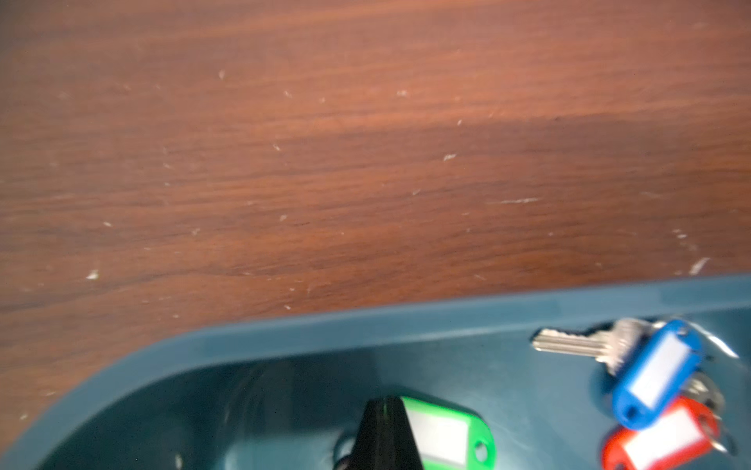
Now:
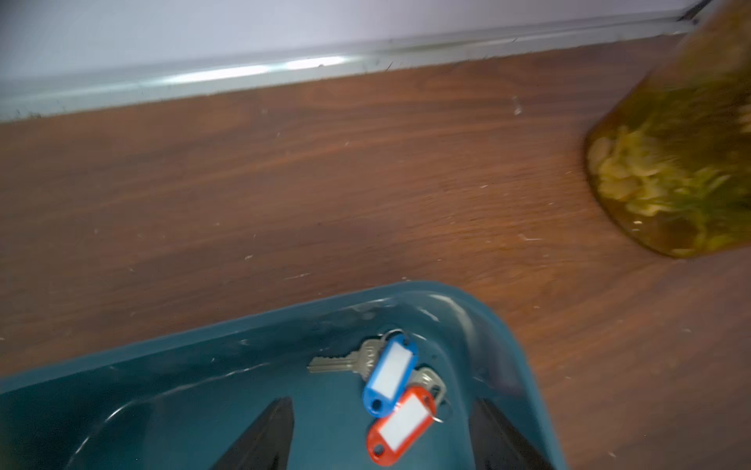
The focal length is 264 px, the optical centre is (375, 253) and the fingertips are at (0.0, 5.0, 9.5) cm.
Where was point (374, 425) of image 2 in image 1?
[618, 436]
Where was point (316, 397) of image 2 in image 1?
[538, 384]
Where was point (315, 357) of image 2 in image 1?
[544, 330]
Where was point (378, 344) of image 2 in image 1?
[639, 328]
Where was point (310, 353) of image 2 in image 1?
[538, 324]
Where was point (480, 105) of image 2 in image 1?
out of view
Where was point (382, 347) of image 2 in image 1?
[645, 333]
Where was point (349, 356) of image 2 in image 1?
[594, 336]
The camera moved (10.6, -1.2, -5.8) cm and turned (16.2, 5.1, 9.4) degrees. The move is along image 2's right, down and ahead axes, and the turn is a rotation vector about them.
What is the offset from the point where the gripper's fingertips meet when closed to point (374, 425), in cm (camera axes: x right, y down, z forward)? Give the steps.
Match in image 1: (618, 436)
Lens distortion: small
Corrected for the turn = (618, 436) rotated by (-16.2, -5.1, -9.4) degrees = (666, 497)
Shift in x = 666 - 374 = 292 px
Pixels from centre = 666 - 375 = 291 px
Depth = (focal length · move right - pixels from centre · move ahead) / shift = (264 · 10.6 - 291 · (-5.8)) / 292 = (2798.4 - (-1687.8)) / 292 = 4486.2 / 292 = 15.4 cm
Right of the camera ≈ -0.1 cm
Down from the camera ≈ 9.3 cm
Offset = (right, down, depth) - fingertips = (-0.1, 9.3, 15.4) - (0.0, 5.0, 9.5) = (-0.1, 4.3, 5.9) cm
Between the fingers? no
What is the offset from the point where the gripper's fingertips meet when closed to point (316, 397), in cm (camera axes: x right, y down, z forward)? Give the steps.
Match in image 1: (538, 384)
Lens distortion: small
Corrected for the turn = (538, 384) rotated by (-16.2, -5.1, -9.4) degrees = (561, 450)
Shift in x = 561 - 316 = 245 px
Pixels from centre = 561 - 375 = 186 px
Depth = (focal length · move right - pixels from centre · move ahead) / shift = (264 · 10.6 - 186 · (-5.8)) / 245 = (2798.4 - (-1078.8)) / 245 = 3877.2 / 245 = 15.8 cm
Right of the camera ≈ -3.6 cm
Down from the camera ≈ 8.0 cm
Offset = (right, down, depth) - fingertips = (-3.6, 8.0, 15.8) - (0.0, 5.0, 9.5) = (-3.6, 3.0, 6.3) cm
Between the fingers? no
